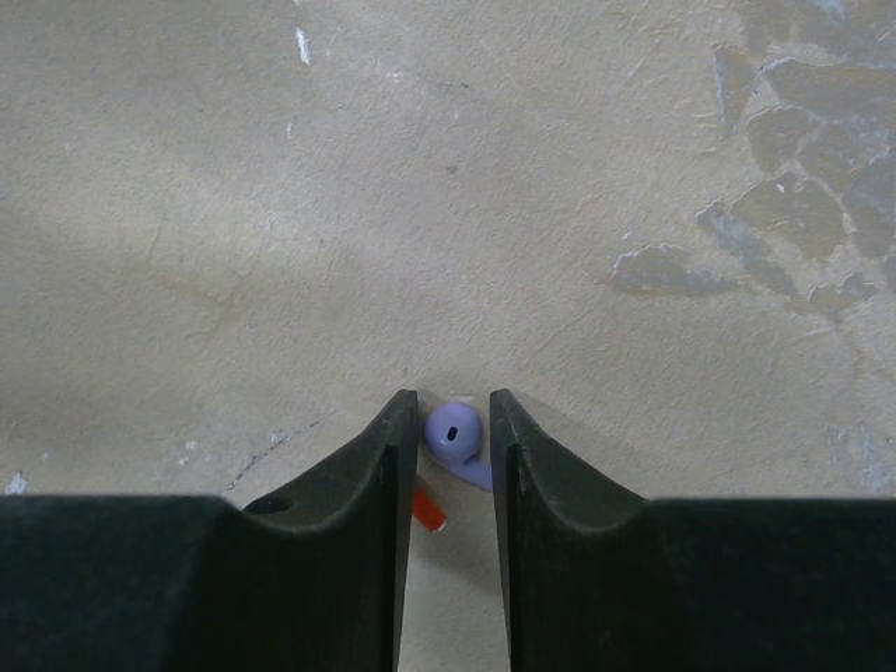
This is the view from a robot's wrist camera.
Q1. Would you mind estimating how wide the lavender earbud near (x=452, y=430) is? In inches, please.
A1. Around 0.5 inches

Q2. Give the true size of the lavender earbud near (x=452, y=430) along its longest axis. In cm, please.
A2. Around 2.1 centimeters

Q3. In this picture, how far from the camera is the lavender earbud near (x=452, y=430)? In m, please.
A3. Around 0.149 meters

